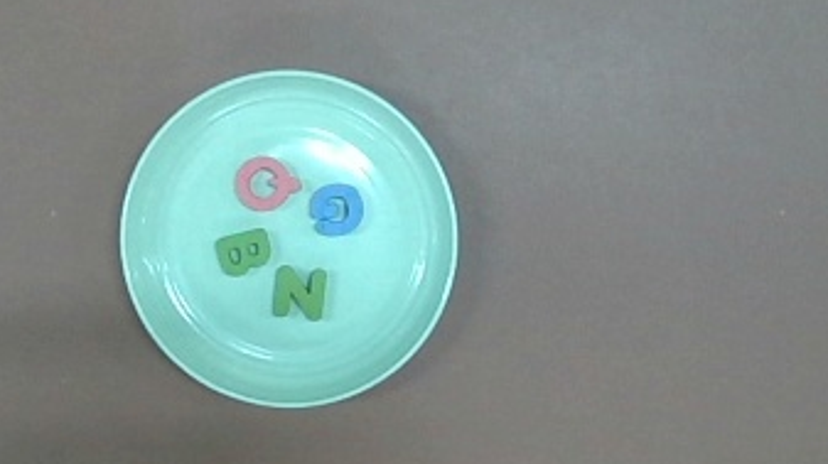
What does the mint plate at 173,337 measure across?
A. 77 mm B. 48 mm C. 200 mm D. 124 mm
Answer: C
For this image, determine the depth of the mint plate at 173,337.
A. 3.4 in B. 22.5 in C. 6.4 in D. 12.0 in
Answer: B
